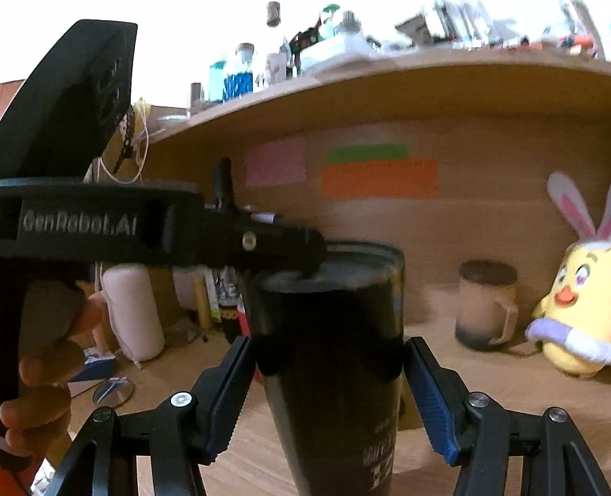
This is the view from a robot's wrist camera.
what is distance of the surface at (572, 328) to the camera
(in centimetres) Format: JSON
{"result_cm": 20.7}
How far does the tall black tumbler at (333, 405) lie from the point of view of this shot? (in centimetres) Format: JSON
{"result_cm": 9.9}
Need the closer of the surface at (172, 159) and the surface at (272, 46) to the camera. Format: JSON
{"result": "surface at (272, 46)"}
